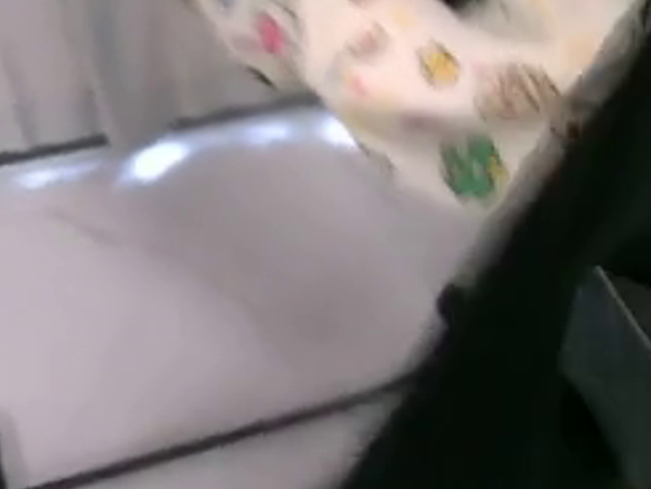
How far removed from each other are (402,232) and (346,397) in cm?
32.3

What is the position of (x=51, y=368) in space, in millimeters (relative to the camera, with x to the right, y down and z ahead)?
(-401, 182, 1214)

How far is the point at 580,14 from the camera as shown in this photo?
56.9cm

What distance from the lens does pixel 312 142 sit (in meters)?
1.542

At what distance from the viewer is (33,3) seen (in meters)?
1.235

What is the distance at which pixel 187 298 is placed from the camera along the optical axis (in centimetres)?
131.6

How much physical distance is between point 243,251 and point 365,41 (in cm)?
79.6

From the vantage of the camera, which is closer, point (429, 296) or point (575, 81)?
point (575, 81)

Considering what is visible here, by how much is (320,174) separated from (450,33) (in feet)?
2.943

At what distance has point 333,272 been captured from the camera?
1.381 m

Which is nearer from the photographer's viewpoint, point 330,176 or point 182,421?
point 182,421

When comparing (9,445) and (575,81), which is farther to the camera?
(9,445)

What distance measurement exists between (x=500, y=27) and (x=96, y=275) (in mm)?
887

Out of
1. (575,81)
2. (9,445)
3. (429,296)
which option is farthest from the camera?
(429,296)

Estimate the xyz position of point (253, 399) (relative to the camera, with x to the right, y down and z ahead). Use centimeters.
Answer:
(-10.3, 22.4, 122.4)

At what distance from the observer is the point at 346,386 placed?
4.130ft

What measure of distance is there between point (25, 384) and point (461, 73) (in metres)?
0.843

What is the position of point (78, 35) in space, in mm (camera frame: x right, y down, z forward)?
(-377, -318, 1302)

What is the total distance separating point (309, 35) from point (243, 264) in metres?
0.782

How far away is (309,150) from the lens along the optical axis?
1533 millimetres

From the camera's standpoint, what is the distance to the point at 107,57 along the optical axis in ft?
4.380

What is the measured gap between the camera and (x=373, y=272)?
139.1 centimetres

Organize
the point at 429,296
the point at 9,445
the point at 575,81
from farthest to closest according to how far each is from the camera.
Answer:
the point at 429,296 → the point at 9,445 → the point at 575,81
